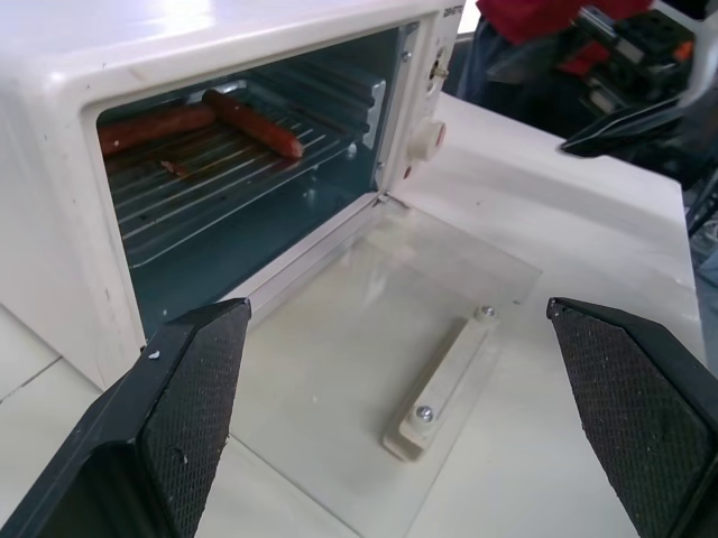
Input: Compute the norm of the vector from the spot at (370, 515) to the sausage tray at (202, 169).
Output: 24 cm
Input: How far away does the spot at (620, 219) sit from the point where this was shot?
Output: 51 cm
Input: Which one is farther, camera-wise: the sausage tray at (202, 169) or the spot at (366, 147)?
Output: The spot at (366, 147)
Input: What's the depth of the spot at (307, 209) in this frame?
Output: 38 cm
